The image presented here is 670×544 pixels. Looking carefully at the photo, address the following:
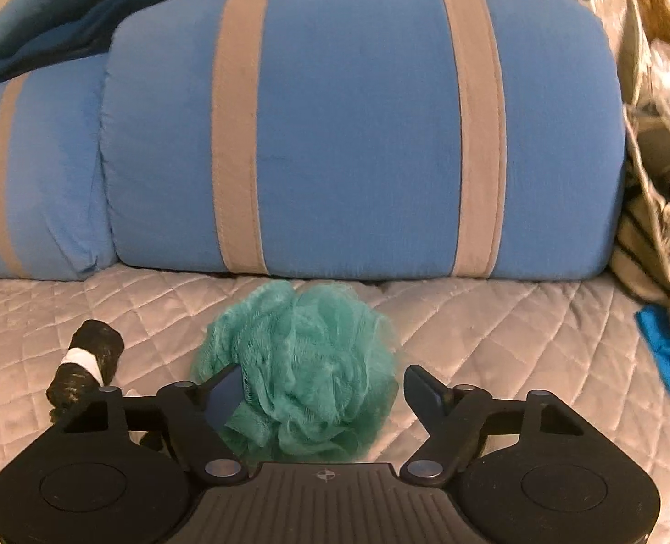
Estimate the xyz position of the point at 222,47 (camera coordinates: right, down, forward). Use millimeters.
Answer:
(-104, -214, 262)

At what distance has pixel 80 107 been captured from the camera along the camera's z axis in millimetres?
307

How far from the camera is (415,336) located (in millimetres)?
253

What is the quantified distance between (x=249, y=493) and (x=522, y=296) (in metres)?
0.314

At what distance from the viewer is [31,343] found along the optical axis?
256 millimetres

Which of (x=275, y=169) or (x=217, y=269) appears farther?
(x=217, y=269)

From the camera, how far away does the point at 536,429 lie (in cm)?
6.5

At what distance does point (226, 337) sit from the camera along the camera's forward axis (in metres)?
0.169

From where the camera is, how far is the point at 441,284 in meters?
0.308

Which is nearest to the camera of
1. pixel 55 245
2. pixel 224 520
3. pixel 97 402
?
pixel 224 520

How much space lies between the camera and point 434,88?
25.5cm

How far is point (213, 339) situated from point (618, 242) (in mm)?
404

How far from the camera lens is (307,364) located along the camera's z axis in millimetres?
143

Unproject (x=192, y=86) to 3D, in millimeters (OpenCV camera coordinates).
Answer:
(-133, -179, 274)

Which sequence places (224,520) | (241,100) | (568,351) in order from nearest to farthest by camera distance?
(224,520)
(568,351)
(241,100)

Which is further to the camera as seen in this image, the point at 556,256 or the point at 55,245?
the point at 55,245

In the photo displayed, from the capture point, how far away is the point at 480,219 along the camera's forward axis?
288 millimetres

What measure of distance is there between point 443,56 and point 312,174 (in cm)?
16.1

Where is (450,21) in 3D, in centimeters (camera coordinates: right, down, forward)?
(10.6, -22.8, 23.8)

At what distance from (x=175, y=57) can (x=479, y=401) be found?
37.0cm

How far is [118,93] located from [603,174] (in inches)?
20.33

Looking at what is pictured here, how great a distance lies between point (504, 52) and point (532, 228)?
168mm
